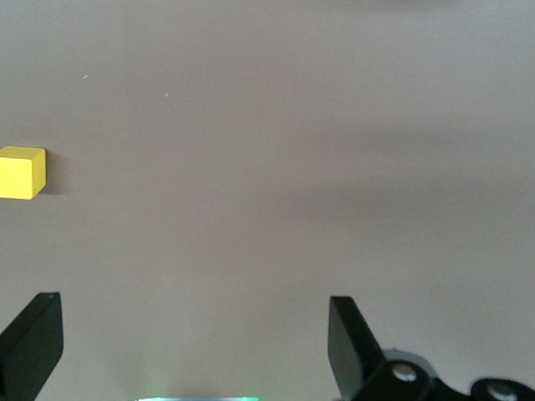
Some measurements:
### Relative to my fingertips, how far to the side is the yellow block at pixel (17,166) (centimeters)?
Left 23.1cm.

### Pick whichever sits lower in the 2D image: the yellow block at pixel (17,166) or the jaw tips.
The jaw tips.

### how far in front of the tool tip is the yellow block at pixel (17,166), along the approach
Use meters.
~0.361m.

